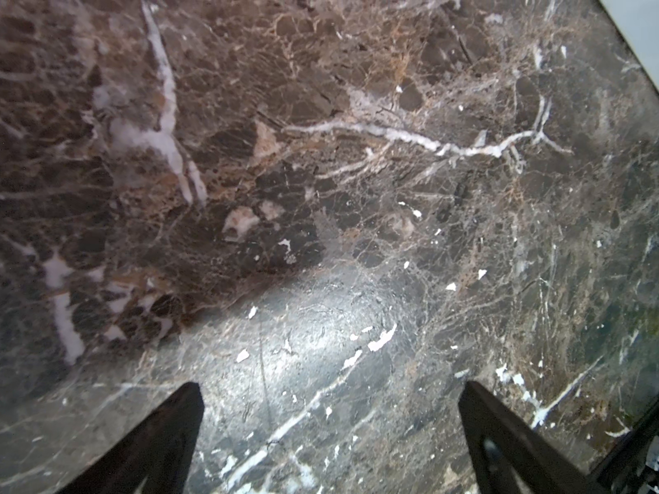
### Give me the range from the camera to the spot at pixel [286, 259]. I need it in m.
About 0.131m from the camera.

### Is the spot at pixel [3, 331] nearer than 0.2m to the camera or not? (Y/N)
Y

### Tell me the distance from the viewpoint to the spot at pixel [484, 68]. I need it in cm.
16.5cm.

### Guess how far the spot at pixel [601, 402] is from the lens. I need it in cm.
27.8cm or so.

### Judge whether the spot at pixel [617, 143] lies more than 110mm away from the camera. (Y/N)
Y

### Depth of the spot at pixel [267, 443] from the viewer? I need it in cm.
14.1cm.

